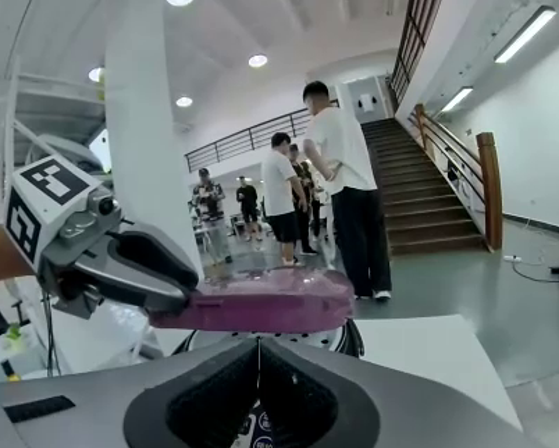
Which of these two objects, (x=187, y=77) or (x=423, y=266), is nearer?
(x=423, y=266)

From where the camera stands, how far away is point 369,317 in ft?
4.54

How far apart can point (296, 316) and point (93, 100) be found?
1.34 meters

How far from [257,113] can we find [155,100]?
6496 mm

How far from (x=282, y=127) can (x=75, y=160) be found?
661.8cm

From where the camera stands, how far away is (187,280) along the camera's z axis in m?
0.18

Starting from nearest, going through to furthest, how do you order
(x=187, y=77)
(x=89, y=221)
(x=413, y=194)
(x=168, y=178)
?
1. (x=89, y=221)
2. (x=168, y=178)
3. (x=413, y=194)
4. (x=187, y=77)

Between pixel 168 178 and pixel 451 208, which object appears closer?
pixel 168 178

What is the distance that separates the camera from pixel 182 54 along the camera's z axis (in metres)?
4.76

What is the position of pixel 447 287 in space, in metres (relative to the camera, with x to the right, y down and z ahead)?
(1.410, 0.502, 1.477)

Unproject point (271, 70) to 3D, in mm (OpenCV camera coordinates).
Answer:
(-164, -5051, 6101)

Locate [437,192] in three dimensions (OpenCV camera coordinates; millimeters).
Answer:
(2382, -494, 2808)

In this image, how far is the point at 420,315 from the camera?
4.135 ft

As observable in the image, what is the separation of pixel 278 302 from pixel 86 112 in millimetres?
1408

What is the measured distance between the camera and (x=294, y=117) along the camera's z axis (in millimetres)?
6461

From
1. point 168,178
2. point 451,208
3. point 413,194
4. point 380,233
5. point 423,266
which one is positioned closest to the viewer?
point 168,178

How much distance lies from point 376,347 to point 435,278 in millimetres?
1704

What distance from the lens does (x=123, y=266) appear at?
147 millimetres

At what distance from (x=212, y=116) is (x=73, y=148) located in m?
6.98

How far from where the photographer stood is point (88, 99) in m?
0.73

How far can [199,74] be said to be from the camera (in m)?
5.78

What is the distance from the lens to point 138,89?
29.35 inches

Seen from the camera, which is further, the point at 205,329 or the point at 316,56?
the point at 316,56
